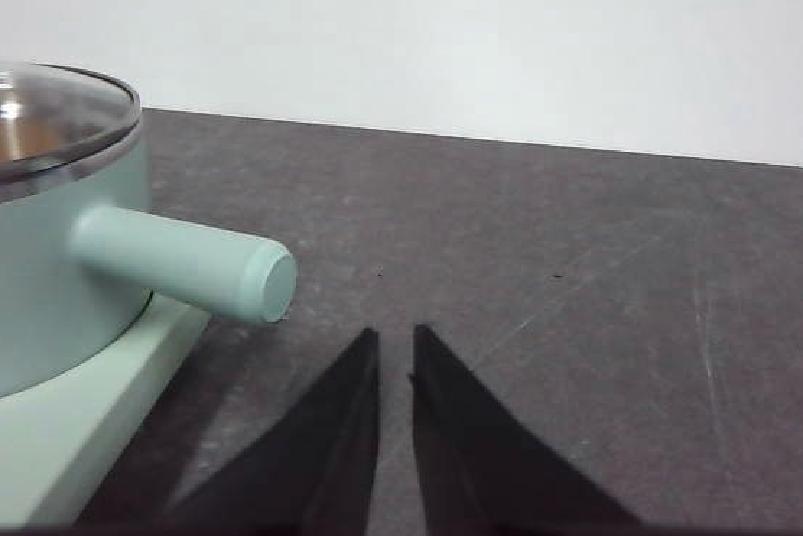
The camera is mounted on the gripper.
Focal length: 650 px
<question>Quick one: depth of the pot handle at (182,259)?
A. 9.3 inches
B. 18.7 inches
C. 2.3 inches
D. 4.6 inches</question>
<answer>A.</answer>
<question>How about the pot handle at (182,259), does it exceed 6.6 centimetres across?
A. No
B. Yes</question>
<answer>A.</answer>
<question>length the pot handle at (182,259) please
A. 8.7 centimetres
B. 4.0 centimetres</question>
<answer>A.</answer>
